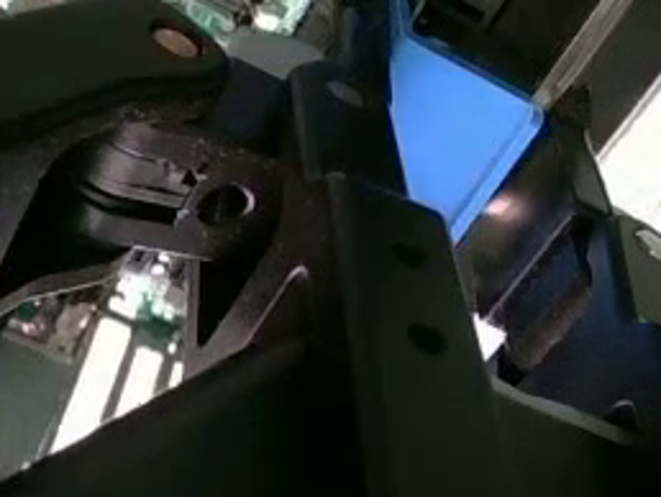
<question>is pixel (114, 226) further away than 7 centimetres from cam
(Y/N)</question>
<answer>Y</answer>
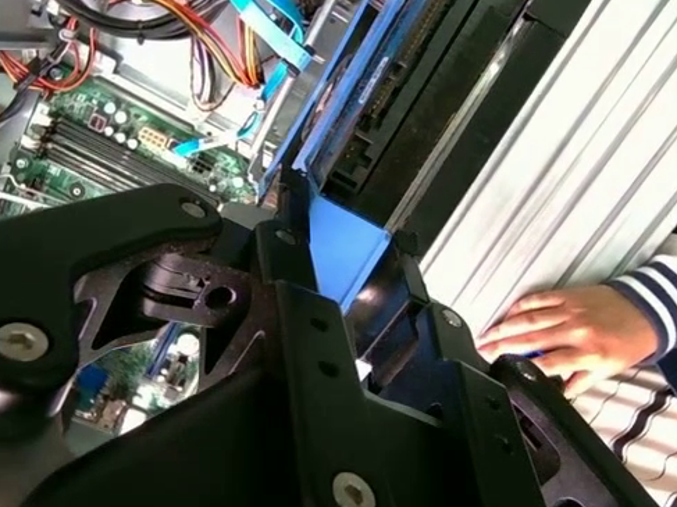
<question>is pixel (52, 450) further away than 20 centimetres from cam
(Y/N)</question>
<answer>N</answer>
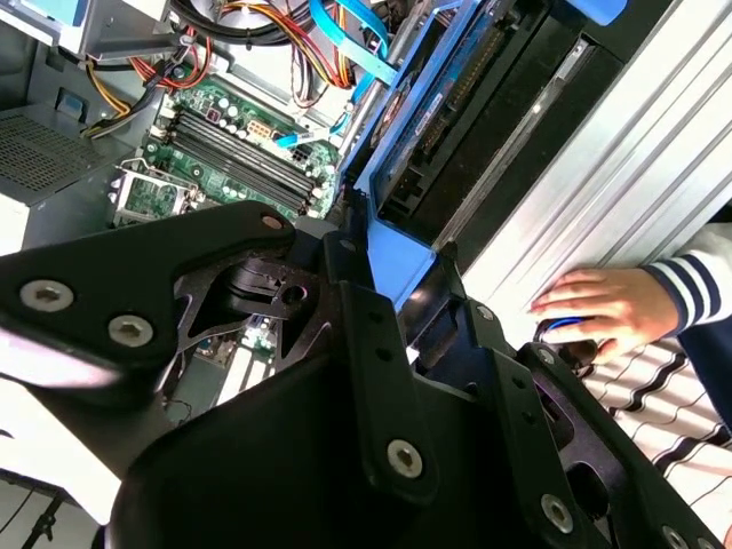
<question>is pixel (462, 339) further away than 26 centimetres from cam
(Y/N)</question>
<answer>N</answer>
